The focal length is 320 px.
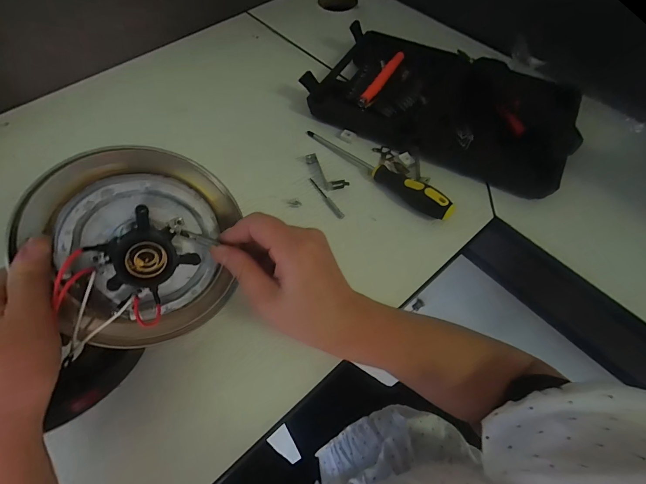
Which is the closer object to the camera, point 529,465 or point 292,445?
point 529,465

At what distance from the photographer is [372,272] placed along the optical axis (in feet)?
1.244

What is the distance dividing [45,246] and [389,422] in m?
0.448

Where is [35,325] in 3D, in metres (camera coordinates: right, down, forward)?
(-0.171, 0.050, 0.191)

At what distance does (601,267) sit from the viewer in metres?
0.545

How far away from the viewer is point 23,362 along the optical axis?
7.21 inches

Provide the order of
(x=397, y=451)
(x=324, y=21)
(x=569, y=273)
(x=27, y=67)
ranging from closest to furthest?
(x=569, y=273)
(x=397, y=451)
(x=27, y=67)
(x=324, y=21)

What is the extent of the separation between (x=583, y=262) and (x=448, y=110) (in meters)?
0.378

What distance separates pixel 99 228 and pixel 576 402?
1.138 feet

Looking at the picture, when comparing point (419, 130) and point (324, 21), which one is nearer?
point (419, 130)

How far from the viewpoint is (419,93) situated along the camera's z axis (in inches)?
18.98

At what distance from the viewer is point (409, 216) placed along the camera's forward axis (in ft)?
1.272

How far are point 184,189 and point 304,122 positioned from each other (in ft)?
0.916

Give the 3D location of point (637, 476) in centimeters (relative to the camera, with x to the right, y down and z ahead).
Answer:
(15.5, 11.5, 15.8)

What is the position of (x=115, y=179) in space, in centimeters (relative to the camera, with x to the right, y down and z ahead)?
(-13.9, -4.2, 21.6)

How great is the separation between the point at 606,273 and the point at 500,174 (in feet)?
1.054

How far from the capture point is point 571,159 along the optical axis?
48.0 centimetres

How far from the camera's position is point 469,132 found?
0.441 meters

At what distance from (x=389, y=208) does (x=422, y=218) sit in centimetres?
4.0

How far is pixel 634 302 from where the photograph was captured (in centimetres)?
54.2

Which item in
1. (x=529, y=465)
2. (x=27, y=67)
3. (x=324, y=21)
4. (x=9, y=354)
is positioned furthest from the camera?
(x=324, y=21)

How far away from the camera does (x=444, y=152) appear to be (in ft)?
1.415

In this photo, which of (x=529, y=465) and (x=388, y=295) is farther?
(x=388, y=295)
